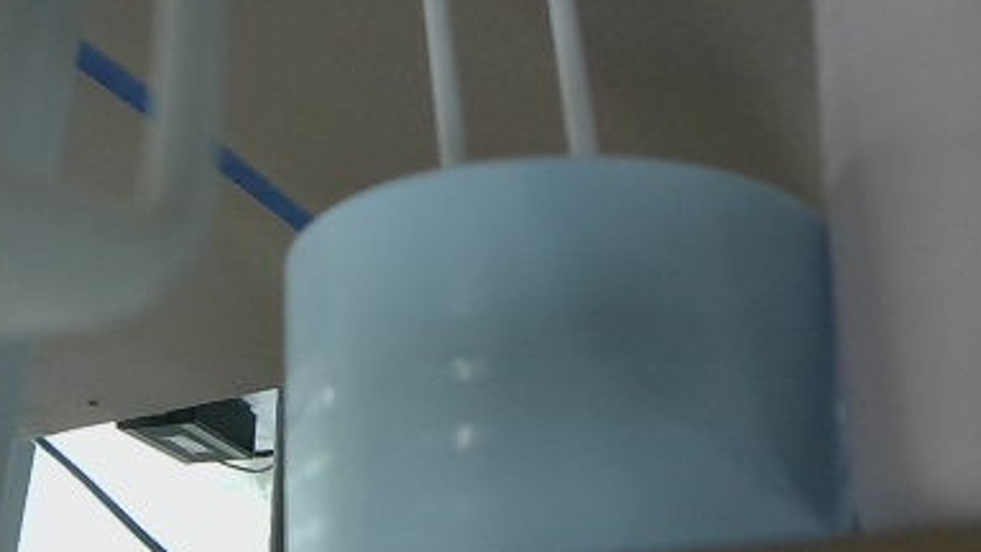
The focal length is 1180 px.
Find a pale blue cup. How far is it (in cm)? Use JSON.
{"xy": [555, 361], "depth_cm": 10.1}
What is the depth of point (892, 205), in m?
0.108
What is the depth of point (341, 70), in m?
0.307
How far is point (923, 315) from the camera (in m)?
0.103
